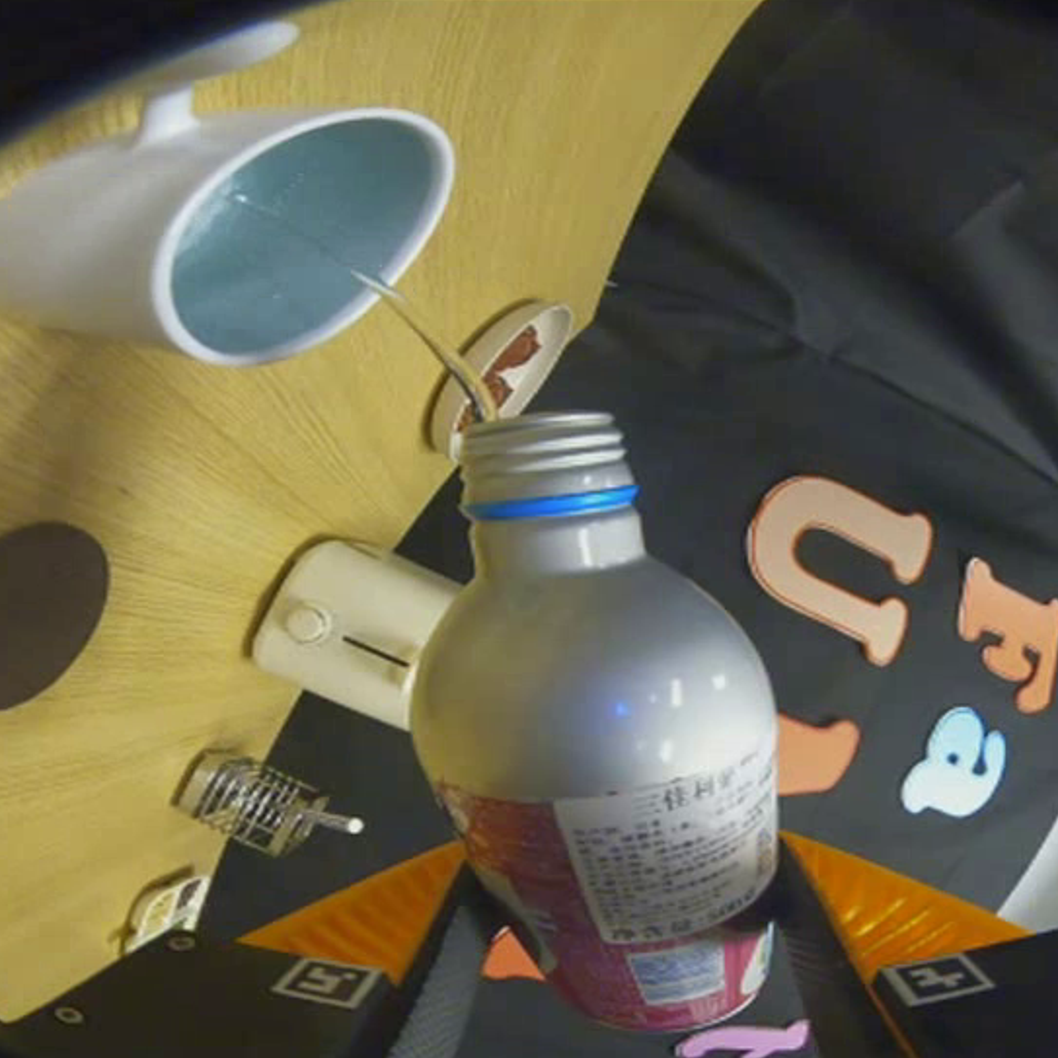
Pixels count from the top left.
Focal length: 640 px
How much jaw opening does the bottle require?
~6.3 cm.
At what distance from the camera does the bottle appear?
~9.4 cm.
